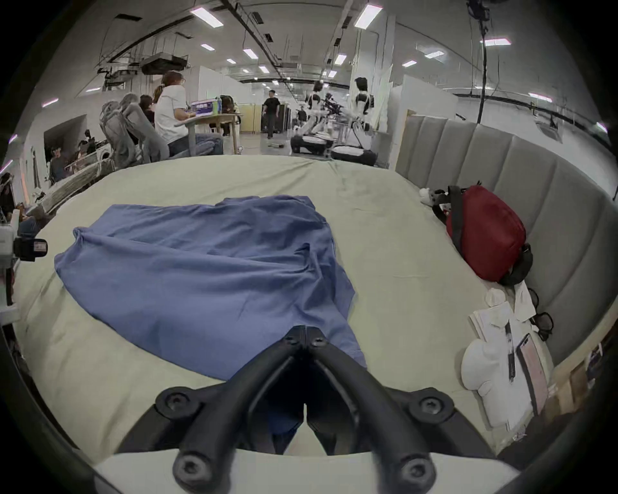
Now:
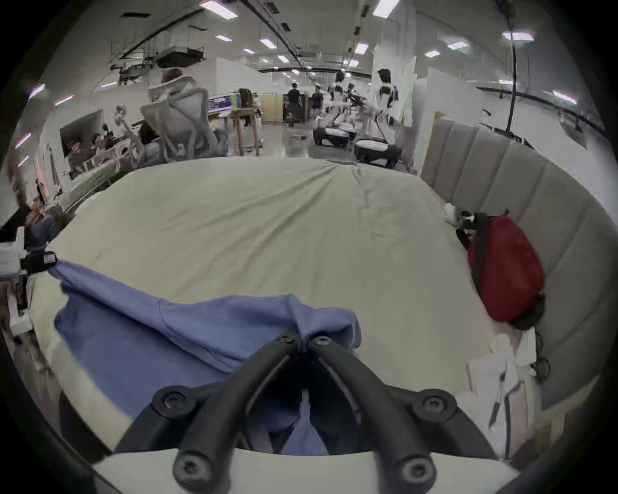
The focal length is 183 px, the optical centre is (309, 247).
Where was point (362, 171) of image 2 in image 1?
[338, 165]
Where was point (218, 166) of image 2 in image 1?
[200, 162]
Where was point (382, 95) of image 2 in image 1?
[359, 102]
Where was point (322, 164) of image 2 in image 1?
[300, 160]
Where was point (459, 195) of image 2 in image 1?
[433, 180]
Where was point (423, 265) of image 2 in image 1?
[404, 233]
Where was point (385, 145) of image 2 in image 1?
[361, 150]
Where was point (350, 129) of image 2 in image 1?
[327, 137]
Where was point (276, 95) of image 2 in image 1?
[254, 106]
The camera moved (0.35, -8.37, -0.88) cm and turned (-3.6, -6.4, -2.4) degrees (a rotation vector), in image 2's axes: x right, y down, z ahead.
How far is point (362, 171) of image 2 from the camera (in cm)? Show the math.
Same point in image 1: (338, 165)
Lens distortion: too large to triangulate
Depth by eye ≈ 76.7 cm
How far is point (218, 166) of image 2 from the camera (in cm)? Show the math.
Same point in image 1: (200, 162)
Lens distortion: too large to triangulate
Depth by eye ≈ 75.4 cm
